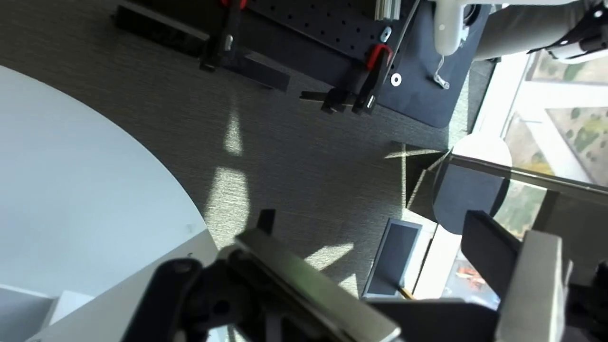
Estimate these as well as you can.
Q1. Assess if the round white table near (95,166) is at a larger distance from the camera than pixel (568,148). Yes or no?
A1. No.

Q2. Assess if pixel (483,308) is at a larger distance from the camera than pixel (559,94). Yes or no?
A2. No.

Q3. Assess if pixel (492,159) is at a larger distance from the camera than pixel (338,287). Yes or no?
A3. Yes.

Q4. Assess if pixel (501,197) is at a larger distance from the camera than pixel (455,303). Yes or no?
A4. Yes.

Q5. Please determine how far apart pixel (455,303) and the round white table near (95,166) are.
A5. 59.4cm.

